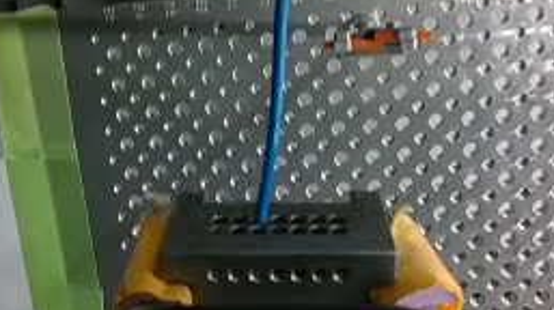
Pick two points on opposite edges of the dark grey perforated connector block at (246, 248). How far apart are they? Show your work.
Physical size ≈ 4.1 cm
Endpoints: (162, 248), (393, 248)
Size in the image = 393 − 162 = 231 px
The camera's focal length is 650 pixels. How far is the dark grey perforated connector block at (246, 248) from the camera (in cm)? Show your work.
Distance from the camera = focal length × physical size / size in the image = 650 × 4.1 / 231 = 11.5 cm
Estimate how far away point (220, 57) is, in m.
0.411
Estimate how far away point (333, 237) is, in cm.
11.7
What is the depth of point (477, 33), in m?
0.391
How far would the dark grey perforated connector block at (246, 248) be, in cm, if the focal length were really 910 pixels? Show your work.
Distance from the camera = focal length × physical size / size in the image = 910 × 4.1 / 231 = 16.2 cm
